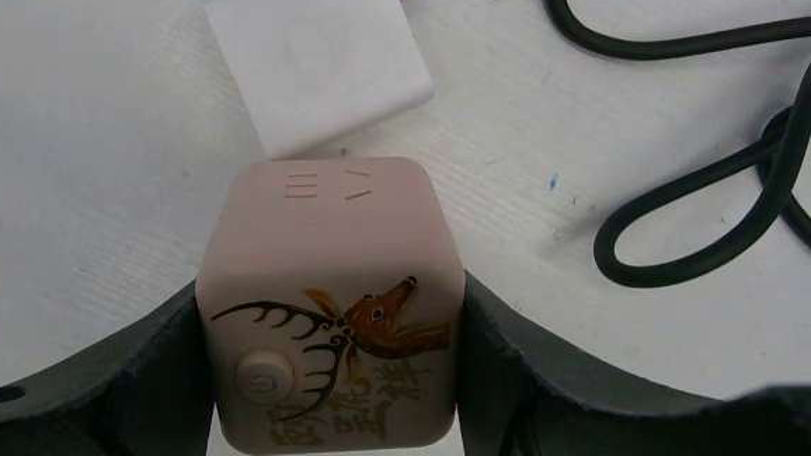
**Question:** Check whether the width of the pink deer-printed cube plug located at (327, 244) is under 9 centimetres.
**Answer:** Yes.

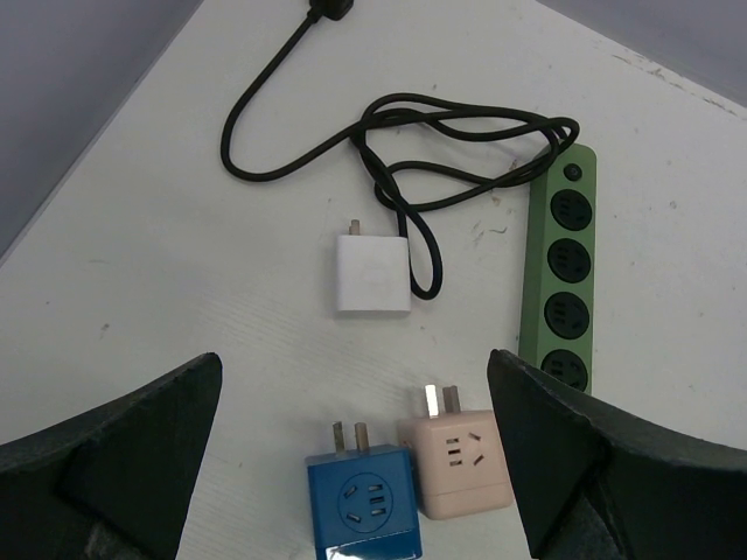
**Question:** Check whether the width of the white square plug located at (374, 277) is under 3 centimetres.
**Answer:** No.

